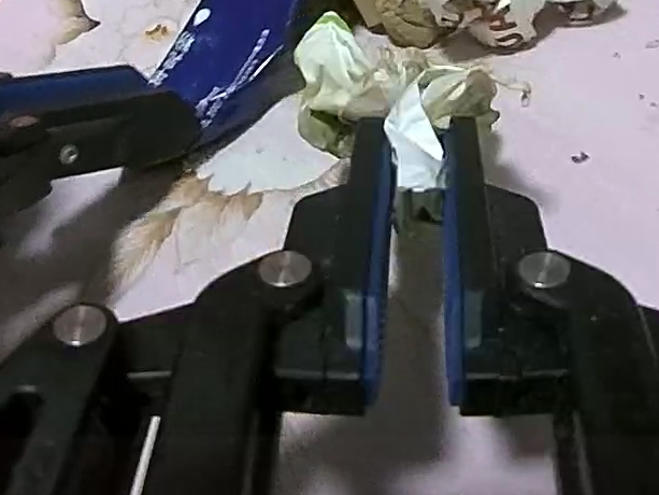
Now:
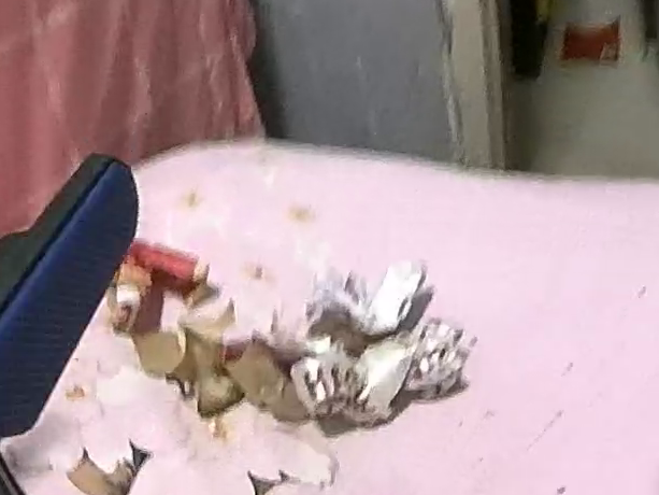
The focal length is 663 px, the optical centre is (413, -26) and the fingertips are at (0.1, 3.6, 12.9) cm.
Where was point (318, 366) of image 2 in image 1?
out of view
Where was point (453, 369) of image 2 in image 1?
out of view
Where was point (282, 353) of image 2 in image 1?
out of view
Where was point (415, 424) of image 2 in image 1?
[563, 51]
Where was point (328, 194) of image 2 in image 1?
out of view
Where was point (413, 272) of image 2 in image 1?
out of view
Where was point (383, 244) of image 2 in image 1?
out of view
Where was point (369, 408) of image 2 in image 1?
[509, 22]
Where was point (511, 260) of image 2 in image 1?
out of view
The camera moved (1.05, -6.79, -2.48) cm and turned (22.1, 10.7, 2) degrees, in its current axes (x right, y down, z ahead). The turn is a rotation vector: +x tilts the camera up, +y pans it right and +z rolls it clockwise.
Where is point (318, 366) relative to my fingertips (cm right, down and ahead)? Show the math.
Same point in image 1: out of view, so can't triangulate
Estimated depth: about 20.0 cm
Right of the camera: about -3.3 cm
Down from the camera: about 13.6 cm
Offset = (right, down, depth) - fingertips = (-3.3, 13.6, 20.0) - (0.1, 3.6, 12.9) = (-3.4, 10.0, 7.1) cm
Would closing now pinch that exact spot? no
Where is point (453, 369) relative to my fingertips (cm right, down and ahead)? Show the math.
Same point in image 1: out of view, so can't triangulate
Estimated depth: about 21.5 cm
Right of the camera: about 1.5 cm
Down from the camera: about 14.7 cm
Offset = (right, down, depth) - fingertips = (1.5, 14.7, 21.5) - (0.1, 3.6, 12.9) = (1.4, 11.1, 8.6) cm
Would closing now pinch that exact spot? no
